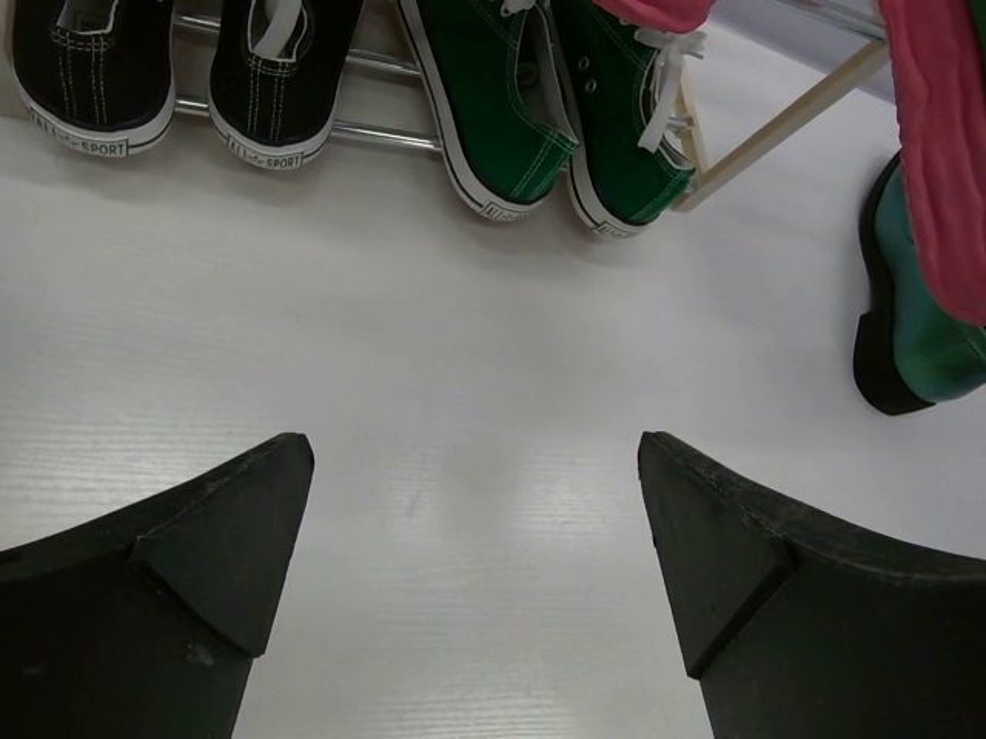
Which way is the chrome rod at 190,107 from the gripper, left or right? left
Hey, is the green sneaker at 509,154 within 10 cm of your fingertips right now? Return a boolean. false
How far is the dark sneaker at 282,50 from the end of the gripper fingers? Measure in centimetres. Number only. 24.2
please estimate depth for the chrome rod at 190,107
Measure in centimetres. Number only. 33.9
